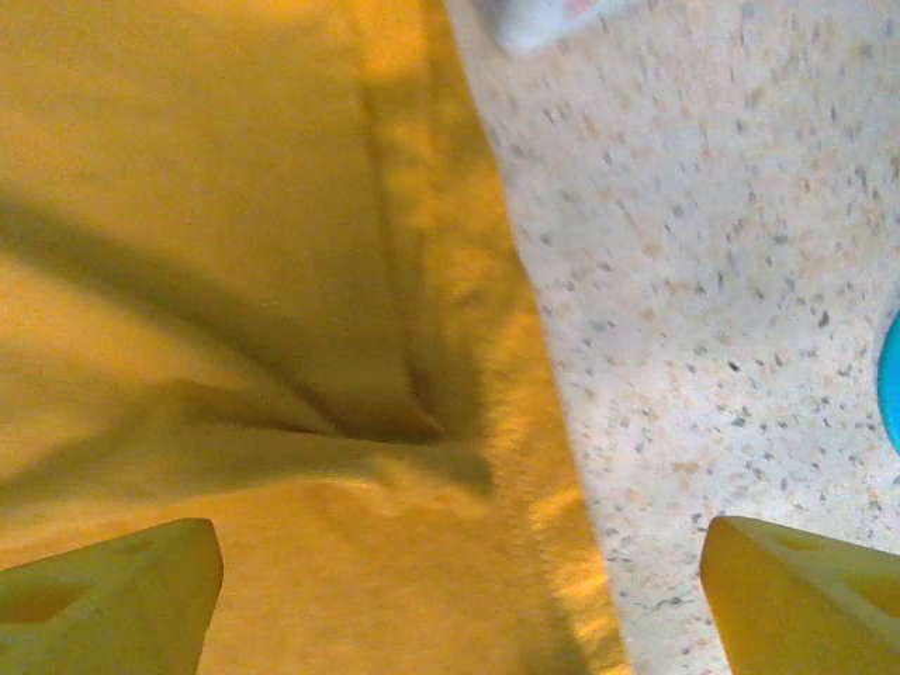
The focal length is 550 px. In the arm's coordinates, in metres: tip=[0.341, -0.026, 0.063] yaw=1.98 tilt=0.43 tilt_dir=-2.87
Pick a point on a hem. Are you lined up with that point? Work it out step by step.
Hem: pixel (535, 466)
Spot straight below the gripper: (449, 483)
Offset right in the image ≈ 0.024 m
Offset up in the image ≈ 0.000 m
Image right, in the arm's axes = (cos(yaw), sin(yaw)) = (cos(1.98), sin(1.98)) = (-0.398, 0.917)
Image up, in the arm's axes = (-sin(yaw), cos(yaw)) = (-0.917, -0.398)
Move = offset right × image right + offset up × image up = 0.024 × (-0.398, 0.917) + 0.000 × (-0.917, -0.398) = (-0.010, 0.022) m
New position = tip + move = (0.341, -0.026) + (-0.010, 0.022) = (0.331, -0.004) m
Distance to move = √((-0.010)² + 0.022²) = 0.024 m
Lined up (within 0.02 m)? 0.024 ≥ 0.02, so no
